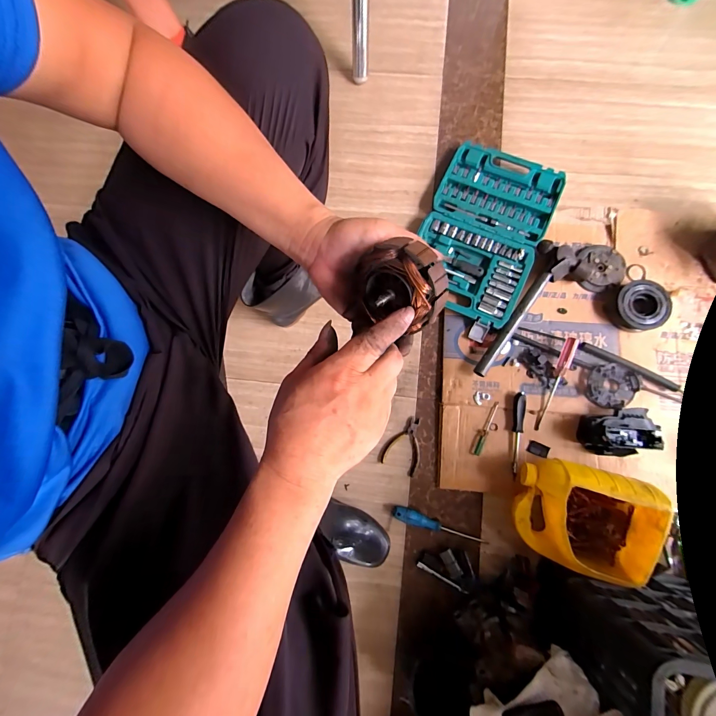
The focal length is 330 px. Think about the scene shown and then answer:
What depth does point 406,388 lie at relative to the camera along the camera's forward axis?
717 millimetres

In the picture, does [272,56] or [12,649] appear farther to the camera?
[12,649]

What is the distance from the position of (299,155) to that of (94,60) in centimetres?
18.5

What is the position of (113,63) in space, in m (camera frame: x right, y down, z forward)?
(-0.180, -0.217, 0.243)

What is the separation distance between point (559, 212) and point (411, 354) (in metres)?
0.476

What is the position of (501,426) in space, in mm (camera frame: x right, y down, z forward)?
(296, 141, 678)

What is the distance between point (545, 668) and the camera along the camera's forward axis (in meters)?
0.462

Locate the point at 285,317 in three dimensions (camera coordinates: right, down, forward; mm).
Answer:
(-152, -86, 690)

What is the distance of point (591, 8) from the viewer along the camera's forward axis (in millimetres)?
858

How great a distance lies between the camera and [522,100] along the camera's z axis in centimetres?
81.9

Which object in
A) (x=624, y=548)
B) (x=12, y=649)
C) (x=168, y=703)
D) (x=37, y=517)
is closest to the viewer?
(x=168, y=703)

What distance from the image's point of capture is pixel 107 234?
37.8cm

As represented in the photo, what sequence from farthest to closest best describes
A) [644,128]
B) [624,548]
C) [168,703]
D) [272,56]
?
[644,128] → [624,548] → [272,56] → [168,703]

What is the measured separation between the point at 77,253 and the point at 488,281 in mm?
681

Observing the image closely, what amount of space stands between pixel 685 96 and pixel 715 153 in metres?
0.165

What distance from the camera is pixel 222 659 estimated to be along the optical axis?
7.56 inches

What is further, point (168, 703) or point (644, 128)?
point (644, 128)

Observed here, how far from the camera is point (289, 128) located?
0.354 metres

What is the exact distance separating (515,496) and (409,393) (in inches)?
11.14

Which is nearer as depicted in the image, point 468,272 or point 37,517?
point 37,517

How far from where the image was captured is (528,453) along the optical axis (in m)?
0.665

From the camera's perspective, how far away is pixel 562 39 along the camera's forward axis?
0.846 meters

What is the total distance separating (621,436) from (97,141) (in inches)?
54.63
